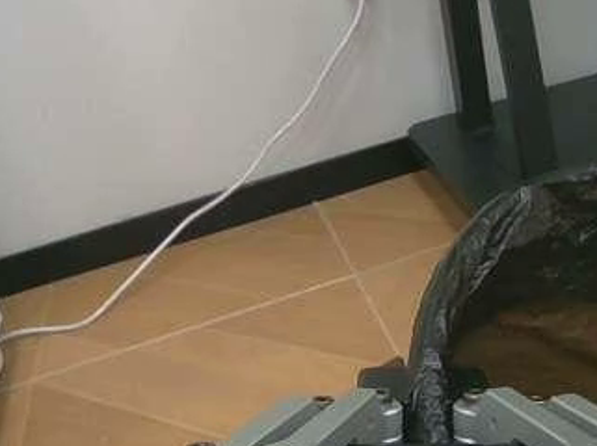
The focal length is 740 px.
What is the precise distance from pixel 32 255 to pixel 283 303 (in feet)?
1.31

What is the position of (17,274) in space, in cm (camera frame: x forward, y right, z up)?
(108.9, -39.4, -7.2)

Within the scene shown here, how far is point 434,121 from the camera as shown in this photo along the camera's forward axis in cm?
106.6

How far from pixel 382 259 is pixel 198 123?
32.9 centimetres

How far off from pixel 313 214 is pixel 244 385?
0.36m

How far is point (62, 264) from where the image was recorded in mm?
1095

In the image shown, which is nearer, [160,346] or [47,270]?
[160,346]

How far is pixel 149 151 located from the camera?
41.68 inches

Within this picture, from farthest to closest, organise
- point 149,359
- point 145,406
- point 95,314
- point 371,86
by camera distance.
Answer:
point 371,86 > point 95,314 > point 149,359 > point 145,406

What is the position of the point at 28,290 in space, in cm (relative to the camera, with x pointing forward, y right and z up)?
(109.8, -38.2, -9.7)

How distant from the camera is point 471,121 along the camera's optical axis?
3.275ft

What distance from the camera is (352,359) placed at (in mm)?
782

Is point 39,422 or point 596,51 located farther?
point 596,51

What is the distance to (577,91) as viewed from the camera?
41.11 inches

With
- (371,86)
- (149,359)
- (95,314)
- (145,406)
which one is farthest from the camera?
(371,86)

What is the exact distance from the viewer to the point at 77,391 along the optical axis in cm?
86.1

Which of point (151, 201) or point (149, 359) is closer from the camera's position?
point (149, 359)

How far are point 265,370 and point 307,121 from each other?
16.38 inches

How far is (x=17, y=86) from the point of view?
98.9cm

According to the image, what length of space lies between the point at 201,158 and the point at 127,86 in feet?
0.47

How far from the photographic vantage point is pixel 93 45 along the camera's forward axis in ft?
3.23

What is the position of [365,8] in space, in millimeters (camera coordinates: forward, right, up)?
(1023, 95, 302)

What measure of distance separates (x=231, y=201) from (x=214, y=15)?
0.27 metres
